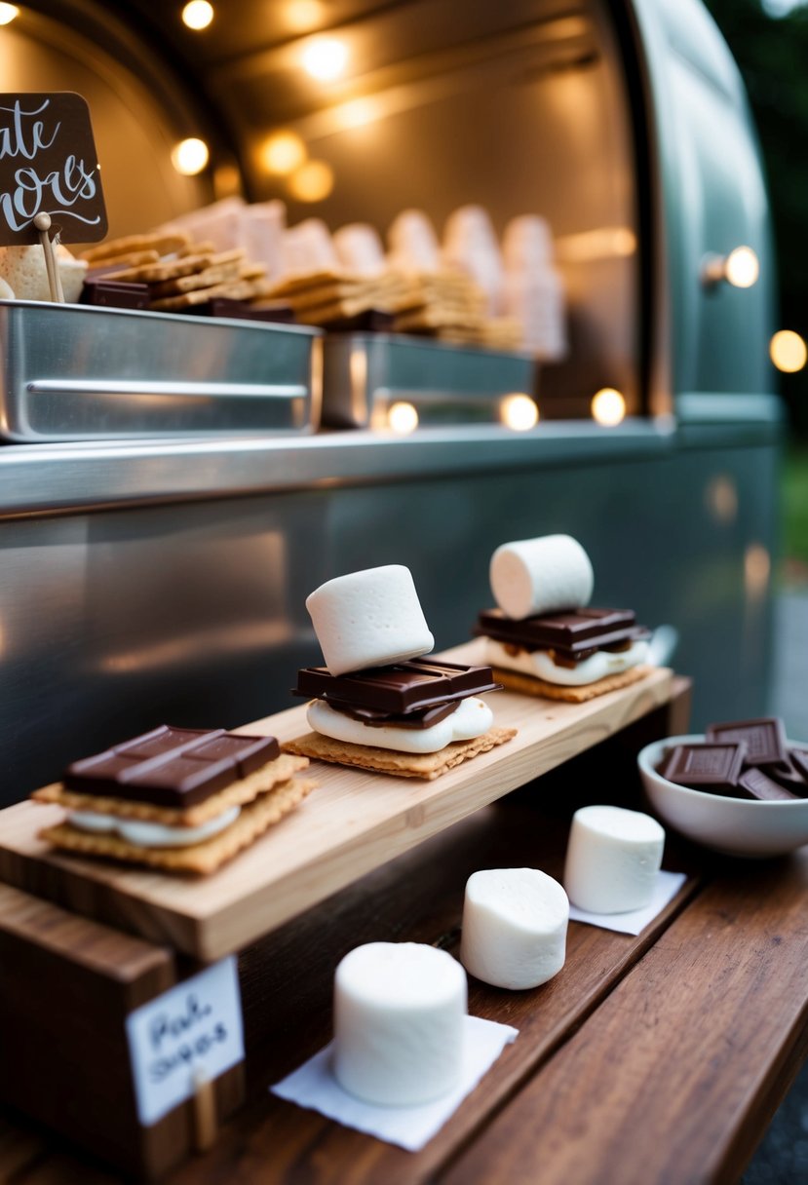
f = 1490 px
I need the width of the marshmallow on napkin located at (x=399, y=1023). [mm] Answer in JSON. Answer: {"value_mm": 30}
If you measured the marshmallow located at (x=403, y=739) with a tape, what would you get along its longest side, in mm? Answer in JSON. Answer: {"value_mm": 51}
